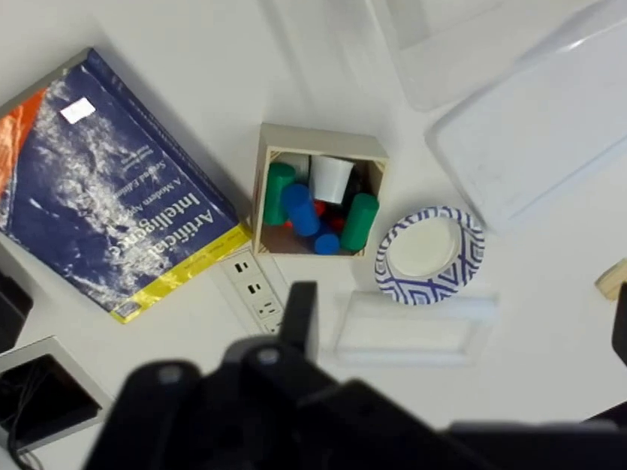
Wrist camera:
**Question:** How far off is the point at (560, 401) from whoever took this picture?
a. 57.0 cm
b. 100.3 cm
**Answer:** b

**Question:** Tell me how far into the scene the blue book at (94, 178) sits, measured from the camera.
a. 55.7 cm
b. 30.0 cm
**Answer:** a

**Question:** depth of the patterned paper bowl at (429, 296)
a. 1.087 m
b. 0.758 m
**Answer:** b

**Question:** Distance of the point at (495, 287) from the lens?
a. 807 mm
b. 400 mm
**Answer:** a

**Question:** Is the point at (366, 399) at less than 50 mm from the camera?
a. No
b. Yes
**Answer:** a

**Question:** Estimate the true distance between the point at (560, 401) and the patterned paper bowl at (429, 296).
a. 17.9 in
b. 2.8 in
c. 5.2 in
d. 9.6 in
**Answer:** a

